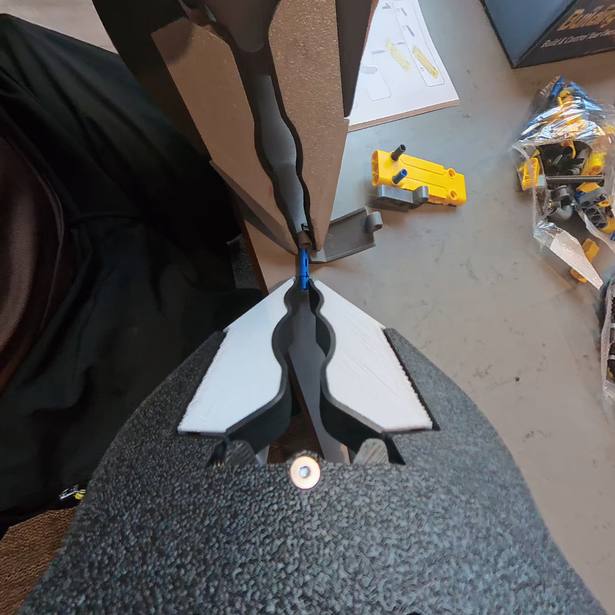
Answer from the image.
The 3D distance between the dark box at pixel [549, 30] and the small blue pin at pixel [303, 266] comes to 262mm.
The yellow block at pixel [422, 176] appears at a camera distance of 171mm.
Depth-wise, of the small blue pin at pixel [303, 266] and the point at [486, 124], the nearer is the small blue pin at pixel [303, 266].
Between the panel at pixel [349, 238] and the instruction sheet at pixel [399, 66], the distance is 152mm.
